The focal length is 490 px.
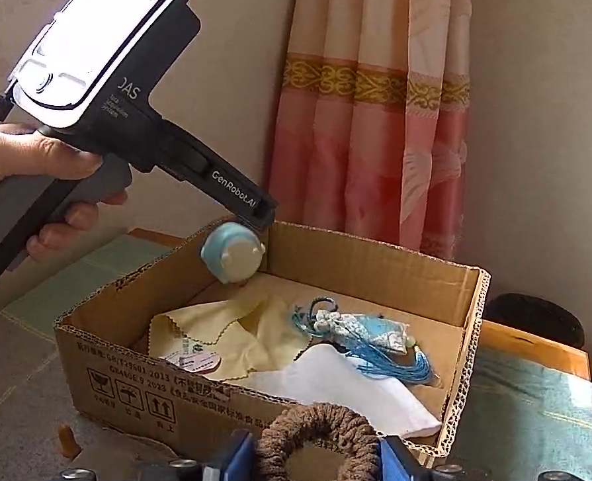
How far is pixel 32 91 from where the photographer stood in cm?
20.1

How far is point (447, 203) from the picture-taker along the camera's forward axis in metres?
0.989

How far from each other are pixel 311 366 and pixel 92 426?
16.5cm

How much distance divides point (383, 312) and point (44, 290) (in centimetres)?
35.1

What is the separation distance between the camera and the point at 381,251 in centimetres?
45.4

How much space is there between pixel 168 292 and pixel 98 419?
0.131 metres

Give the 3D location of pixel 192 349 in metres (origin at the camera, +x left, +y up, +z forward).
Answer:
(0.081, -0.082, 0.370)

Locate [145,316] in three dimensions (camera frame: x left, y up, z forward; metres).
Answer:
(0.122, -0.059, 0.383)

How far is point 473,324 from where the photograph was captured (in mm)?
333

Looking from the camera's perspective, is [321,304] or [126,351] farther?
[321,304]

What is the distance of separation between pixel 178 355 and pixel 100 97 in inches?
8.92

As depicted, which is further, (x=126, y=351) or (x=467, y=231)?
(x=467, y=231)

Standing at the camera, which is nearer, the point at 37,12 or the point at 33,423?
the point at 33,423

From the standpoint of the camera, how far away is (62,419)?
1.032ft

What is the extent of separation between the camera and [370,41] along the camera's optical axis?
804mm

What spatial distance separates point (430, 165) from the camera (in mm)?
899

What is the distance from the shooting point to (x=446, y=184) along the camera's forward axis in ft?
3.178

